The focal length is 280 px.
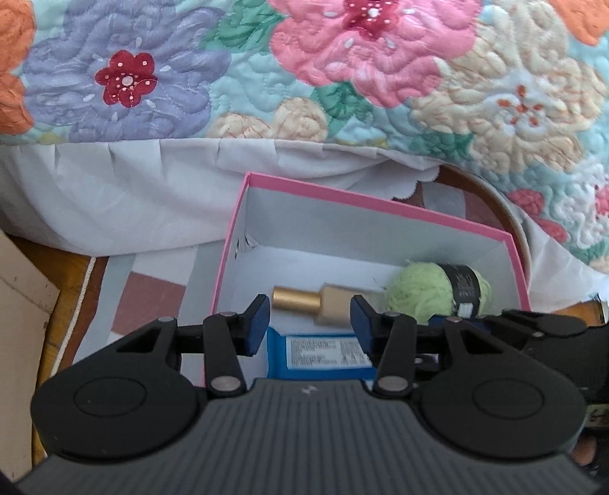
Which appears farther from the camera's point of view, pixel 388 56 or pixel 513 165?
pixel 513 165

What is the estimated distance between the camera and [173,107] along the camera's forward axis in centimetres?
19.0

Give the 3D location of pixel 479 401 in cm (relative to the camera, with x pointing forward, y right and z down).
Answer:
(4.8, 3.9, 3.8)

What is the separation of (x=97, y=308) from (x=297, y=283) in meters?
0.215

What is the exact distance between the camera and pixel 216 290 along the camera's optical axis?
6.48 inches

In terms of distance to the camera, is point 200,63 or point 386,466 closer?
point 386,466

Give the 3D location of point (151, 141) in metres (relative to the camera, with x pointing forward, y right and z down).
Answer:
(0.199, -0.127, -0.077)

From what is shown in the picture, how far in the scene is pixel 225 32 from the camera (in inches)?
6.55

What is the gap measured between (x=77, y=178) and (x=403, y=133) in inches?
11.58

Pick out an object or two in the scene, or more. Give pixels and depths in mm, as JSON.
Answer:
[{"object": "flowered quilt", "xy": [342, 57], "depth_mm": 194}, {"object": "patterned cloth", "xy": [144, 297], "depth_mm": 247}]

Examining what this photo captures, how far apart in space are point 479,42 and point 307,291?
270 millimetres

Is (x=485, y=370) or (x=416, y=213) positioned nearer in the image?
(x=485, y=370)

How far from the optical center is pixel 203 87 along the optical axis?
19.1 cm

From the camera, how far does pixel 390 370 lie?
66 mm

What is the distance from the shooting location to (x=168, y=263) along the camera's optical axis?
273 mm

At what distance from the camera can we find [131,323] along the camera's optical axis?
0.755 ft

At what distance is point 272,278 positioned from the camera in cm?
28.8

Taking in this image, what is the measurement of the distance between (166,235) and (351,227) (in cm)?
18.3
